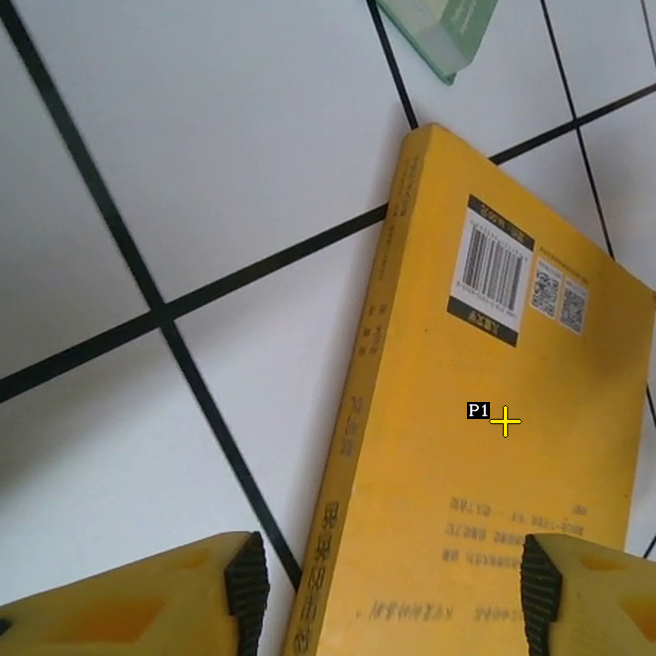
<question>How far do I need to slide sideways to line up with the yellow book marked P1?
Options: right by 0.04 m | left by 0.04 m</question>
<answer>right by 0.04 m</answer>
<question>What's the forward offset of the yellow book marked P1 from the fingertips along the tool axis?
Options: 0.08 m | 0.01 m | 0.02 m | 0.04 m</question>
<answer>0.08 m</answer>
